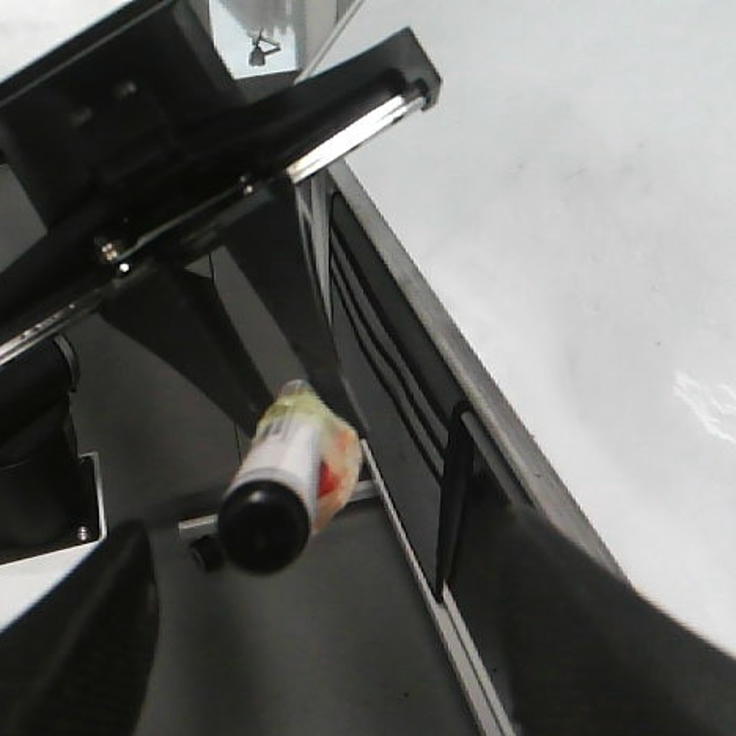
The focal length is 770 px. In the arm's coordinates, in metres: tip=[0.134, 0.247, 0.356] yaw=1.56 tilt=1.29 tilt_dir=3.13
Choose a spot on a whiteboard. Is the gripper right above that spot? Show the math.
Whiteboard: at (636, 236)
Where the gripper would land: (331, 570)
Offset right in the image ≈ 0.179 m
Offset up in the image ≈ 0.313 m
Image right, in the arm's axes = (cos(yaw), sin(yaw)) = (cos(1.56), sin(1.56)) = (0.011, 1.000)
Image up, in the arm's axes = (-sin(yaw), cos(yaw)) = (-1.000, 0.011)
Move = offset right × image right + offset up × image up = 0.179 × (0.011, 1.000) + 0.313 × (-1.000, 0.011) = (-0.311, 0.182) m
New position = tip + move = (0.134, 0.247) + (-0.311, 0.182) = (-0.177, 0.429) m
Distance to move = √((-0.311)² + 0.182²) = 0.360 m
Lined up (within 0.02 m)? 0.360 ≥ 0.02, so no
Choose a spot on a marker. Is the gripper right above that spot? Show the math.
Marker: at (276, 496)
Where the gripper would land: (331, 570)
Offset right in the image ≈ -0.008 m
Offset up in the image ≈ 0.003 m
Image right, in the arm's axes = (cos(yaw), sin(yaw)) = (cos(1.56), sin(1.56)) = (0.011, 1.000)
Image up, in the arm's axes = (-sin(yaw), cos(yaw)) = (-1.000, 0.011)
Move = offset right × image right + offset up × image up = -0.008 × (0.011, 1.000) + 0.003 × (-1.000, 0.011) = (-0.003, -0.008) m
New position = tip + move = (0.134, 0.247) + (-0.003, -0.008) = (0.131, 0.239) m
Distance to move = √((-0.003)² + (-0.008)²) = 0.009 m
Lined up (within 0.02 m)? 0.009 < 0.02, so yes
